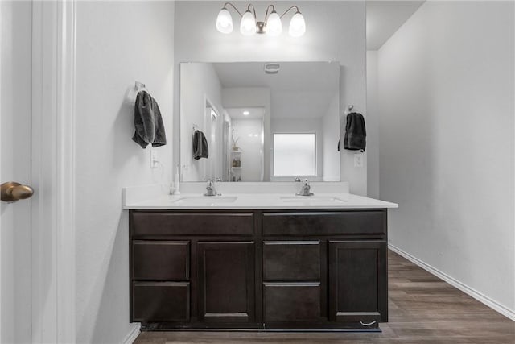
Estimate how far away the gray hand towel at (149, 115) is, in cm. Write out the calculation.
Endpoints: (140, 90), (145, 148)
Actual size ≈ 34.3 cm
Size in pixels = √((145 − 140)² + (148 − 90)²) = 58 px
Focal length ≈ 270 px
Depth = focal length × actual size / size in pixels = 270 × 34.3 / 58 = 159.7 cm
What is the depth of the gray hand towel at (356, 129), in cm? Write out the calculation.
Endpoints: (357, 112), (354, 150)
Actual size ≈ 31.9 cm
Size in pixels = √((357 − 354)² + (150 − 112)²) = 38 px
Depth = focal length × actual size / size in pixels = 270 × 31.9 / 38 = 226.7 cm
